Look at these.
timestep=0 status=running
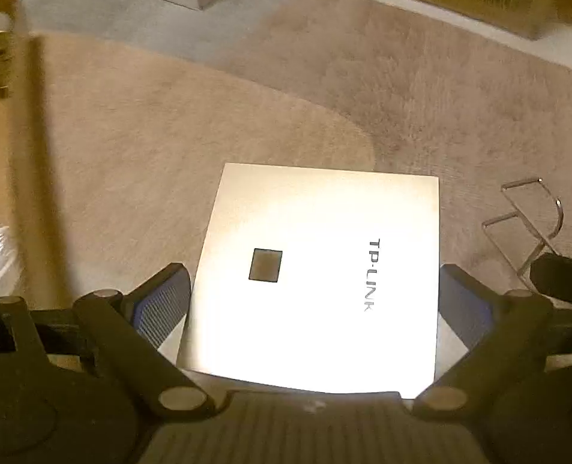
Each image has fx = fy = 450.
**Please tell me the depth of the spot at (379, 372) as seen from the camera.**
0.133 m or so.

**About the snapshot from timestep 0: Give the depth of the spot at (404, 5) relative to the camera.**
Around 0.418 m.

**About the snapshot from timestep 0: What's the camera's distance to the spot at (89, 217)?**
Its depth is about 0.257 m.

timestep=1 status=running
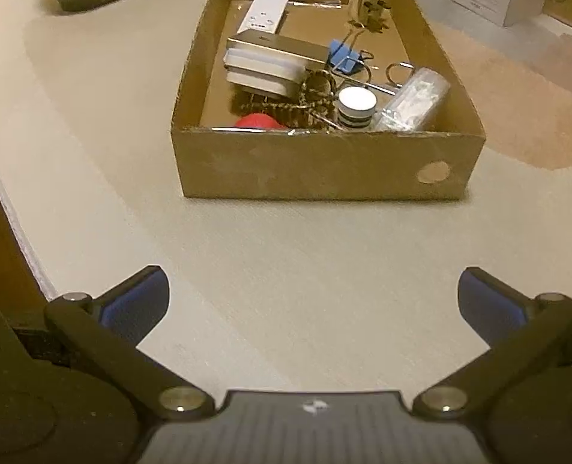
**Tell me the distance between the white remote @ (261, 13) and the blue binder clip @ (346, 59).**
Somewhere around 0.122 m.

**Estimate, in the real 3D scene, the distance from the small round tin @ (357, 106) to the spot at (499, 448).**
I'd say 0.321 m.

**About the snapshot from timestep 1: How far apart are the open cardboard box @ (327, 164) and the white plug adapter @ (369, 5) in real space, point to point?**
Straight line: 0.274 m.

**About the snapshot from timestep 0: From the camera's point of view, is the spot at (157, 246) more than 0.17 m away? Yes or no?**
Yes

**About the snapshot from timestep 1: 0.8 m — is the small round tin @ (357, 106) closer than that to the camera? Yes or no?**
Yes

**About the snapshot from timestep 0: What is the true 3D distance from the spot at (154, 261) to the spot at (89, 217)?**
Just about 0.053 m.

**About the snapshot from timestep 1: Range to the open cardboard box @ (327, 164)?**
Approximately 0.294 m.

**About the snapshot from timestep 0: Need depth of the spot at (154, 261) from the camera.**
Depth: 0.247 m.

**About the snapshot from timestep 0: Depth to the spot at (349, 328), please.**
It's about 0.141 m away.

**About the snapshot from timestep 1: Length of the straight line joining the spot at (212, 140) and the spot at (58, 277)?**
I'd say 0.142 m.

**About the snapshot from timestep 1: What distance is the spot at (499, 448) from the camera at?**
About 0.050 m from the camera.

